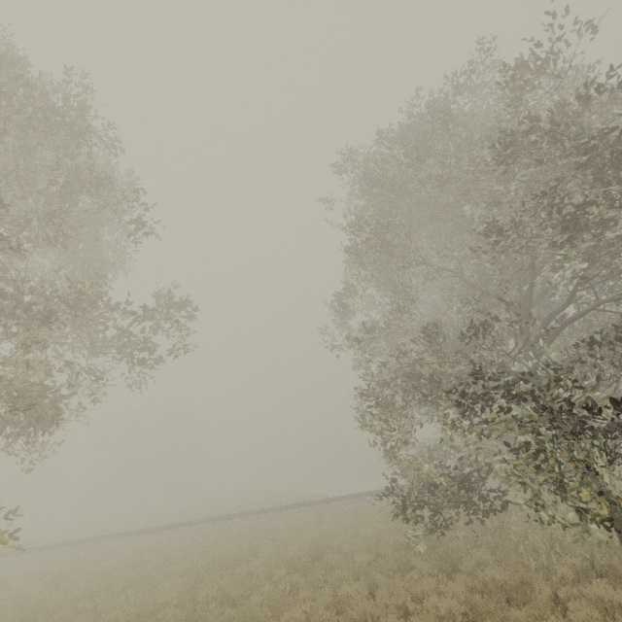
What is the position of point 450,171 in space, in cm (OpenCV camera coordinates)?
(460, -460, 1025)

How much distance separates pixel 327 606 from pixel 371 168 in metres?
14.2

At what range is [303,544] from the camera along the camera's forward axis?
1404 cm

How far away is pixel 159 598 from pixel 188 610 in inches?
61.0

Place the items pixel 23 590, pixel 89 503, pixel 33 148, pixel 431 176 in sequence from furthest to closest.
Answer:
1. pixel 89 503
2. pixel 23 590
3. pixel 431 176
4. pixel 33 148

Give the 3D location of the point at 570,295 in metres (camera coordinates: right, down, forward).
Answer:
(7.24, -0.42, 8.70)

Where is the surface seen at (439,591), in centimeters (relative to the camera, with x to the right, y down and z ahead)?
(344, 749, 831)

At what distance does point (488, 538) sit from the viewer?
10.6 m

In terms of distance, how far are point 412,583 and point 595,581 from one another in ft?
13.3

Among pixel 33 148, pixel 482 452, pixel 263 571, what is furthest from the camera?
pixel 263 571

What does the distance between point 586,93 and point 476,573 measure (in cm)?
1184

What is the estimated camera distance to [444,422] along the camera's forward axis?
6.61m

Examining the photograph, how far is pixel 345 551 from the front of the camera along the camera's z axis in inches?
483

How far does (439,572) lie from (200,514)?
3062 centimetres

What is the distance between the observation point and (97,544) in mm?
20438

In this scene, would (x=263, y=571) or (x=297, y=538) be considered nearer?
(x=263, y=571)

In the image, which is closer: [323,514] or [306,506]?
[323,514]

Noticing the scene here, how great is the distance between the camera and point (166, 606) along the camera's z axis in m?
8.71

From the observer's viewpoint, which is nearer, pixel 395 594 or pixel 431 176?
pixel 395 594

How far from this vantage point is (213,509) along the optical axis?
111 feet
